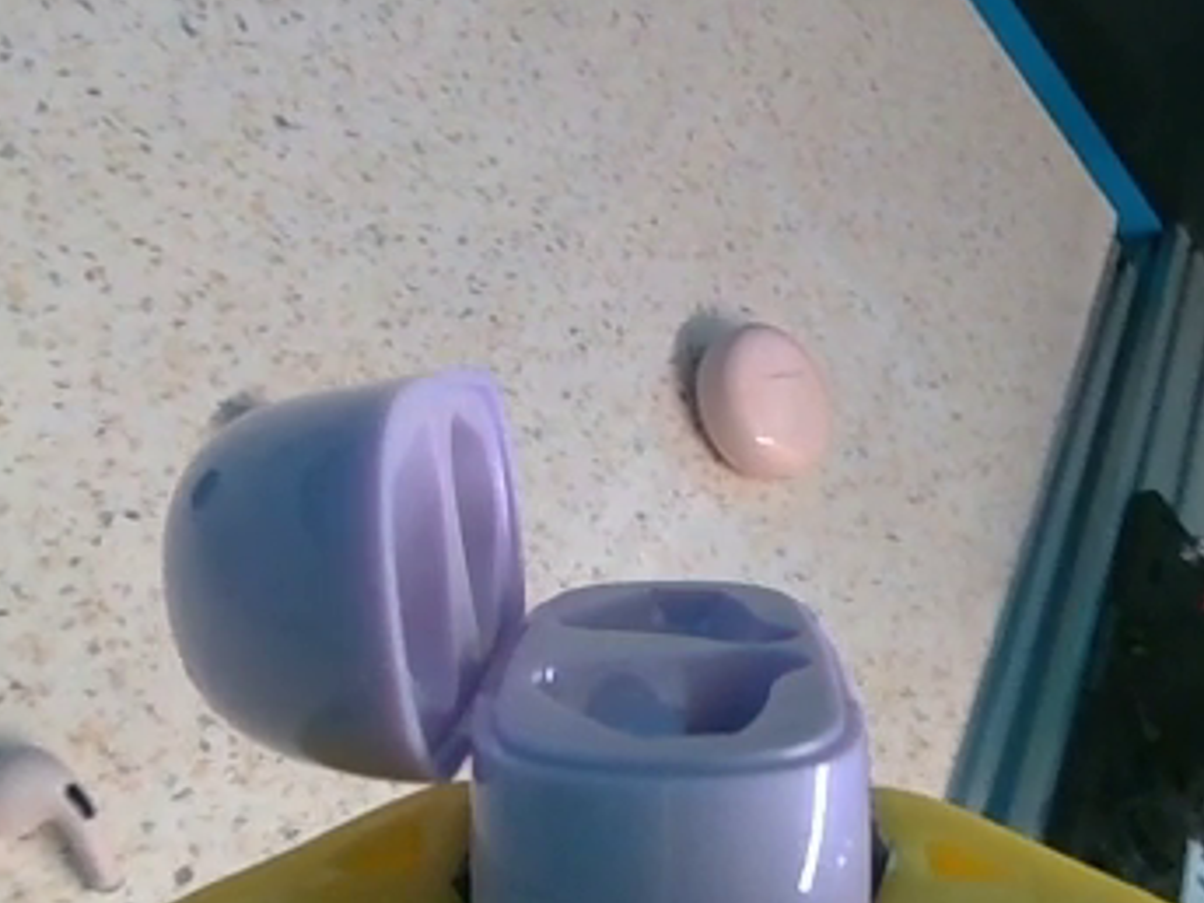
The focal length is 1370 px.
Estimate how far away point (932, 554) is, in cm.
47.9
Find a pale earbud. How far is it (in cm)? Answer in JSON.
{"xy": [22, 789], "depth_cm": 24.3}
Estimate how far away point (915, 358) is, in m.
0.516
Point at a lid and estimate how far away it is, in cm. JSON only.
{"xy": [344, 526], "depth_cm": 7.6}
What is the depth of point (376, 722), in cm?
7.7
